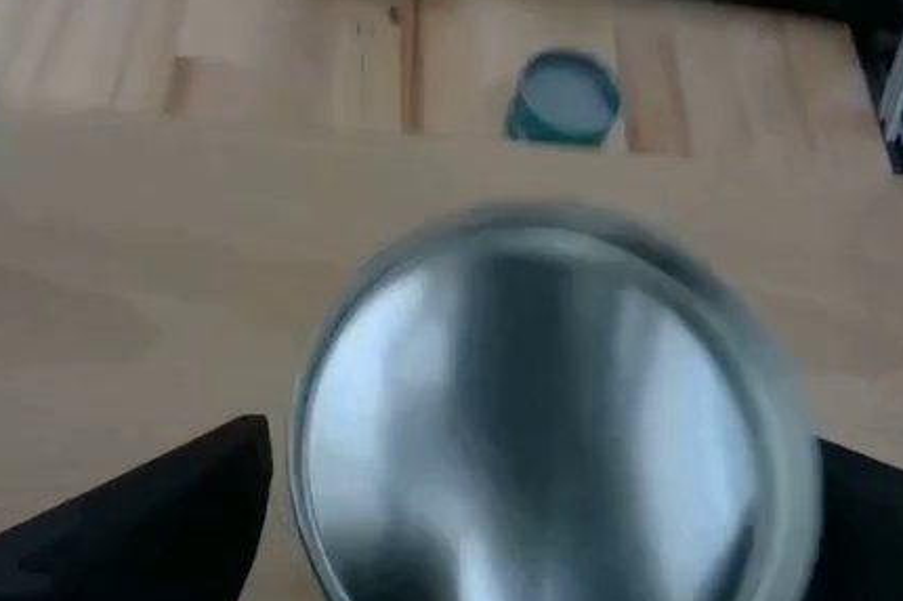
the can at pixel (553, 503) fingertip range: 32 millimeters
